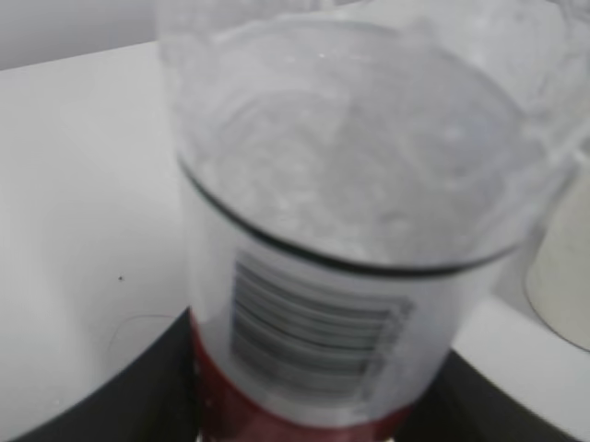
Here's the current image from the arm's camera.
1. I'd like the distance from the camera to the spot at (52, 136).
I'd say 26.2 cm.
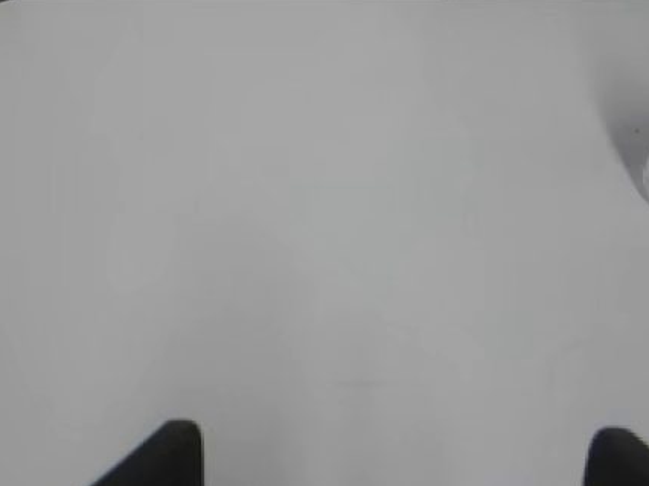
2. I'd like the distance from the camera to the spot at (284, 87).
I'd say 60.6 cm.
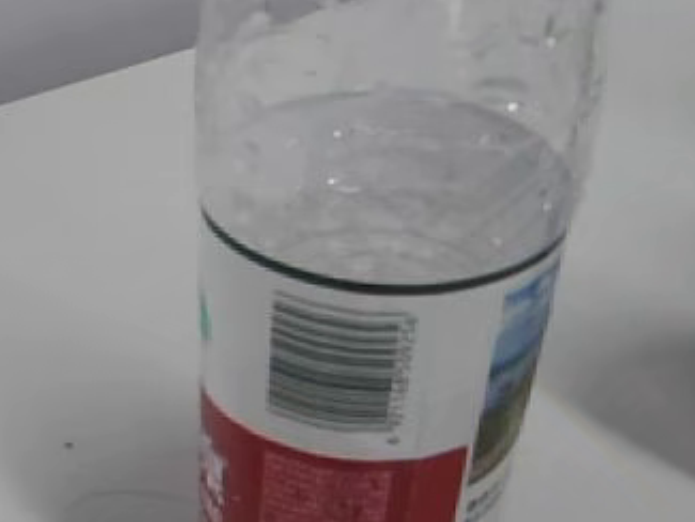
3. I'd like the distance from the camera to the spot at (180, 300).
I'd say 35.4 cm.
